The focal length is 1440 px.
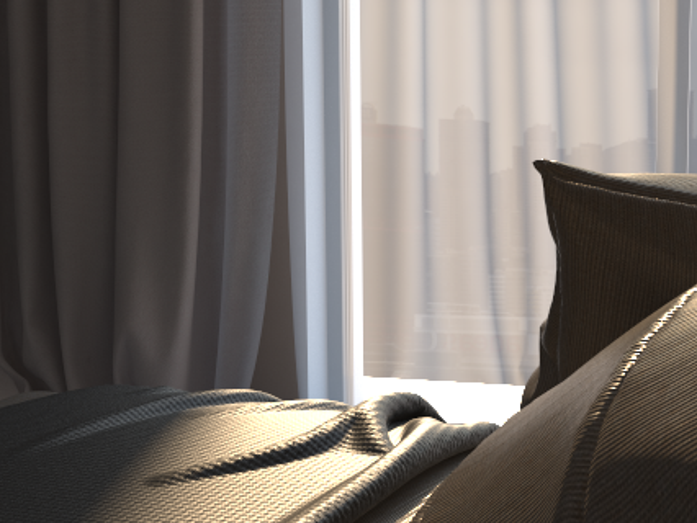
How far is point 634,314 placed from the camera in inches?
31.5

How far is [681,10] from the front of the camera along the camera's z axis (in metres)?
2.99

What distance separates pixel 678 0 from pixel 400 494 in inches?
74.4

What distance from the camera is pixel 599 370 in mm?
530

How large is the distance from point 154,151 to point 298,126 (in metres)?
0.33

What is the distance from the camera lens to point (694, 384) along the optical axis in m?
0.43

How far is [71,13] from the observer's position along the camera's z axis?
3315 mm

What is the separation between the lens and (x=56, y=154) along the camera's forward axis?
3.33 metres

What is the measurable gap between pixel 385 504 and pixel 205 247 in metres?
2.07

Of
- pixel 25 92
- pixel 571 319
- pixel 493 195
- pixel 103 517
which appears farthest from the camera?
pixel 25 92

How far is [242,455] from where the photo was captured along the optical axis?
4.63 ft

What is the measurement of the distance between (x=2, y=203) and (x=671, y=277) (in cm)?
290

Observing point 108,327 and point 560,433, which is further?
point 108,327

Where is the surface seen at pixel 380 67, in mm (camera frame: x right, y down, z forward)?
(73, -433, 3212)

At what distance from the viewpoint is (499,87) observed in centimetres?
310

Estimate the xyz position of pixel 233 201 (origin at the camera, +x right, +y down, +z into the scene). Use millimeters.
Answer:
(-253, -135, 3270)

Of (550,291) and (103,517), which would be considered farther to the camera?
(550,291)

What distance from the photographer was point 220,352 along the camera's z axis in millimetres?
3341

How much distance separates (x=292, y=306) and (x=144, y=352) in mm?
389

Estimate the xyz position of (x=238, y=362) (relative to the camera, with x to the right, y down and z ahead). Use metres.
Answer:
(-0.25, 0.23, 3.35)

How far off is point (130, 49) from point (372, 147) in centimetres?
57

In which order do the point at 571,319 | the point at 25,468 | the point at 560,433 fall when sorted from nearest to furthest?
the point at 560,433 → the point at 571,319 → the point at 25,468
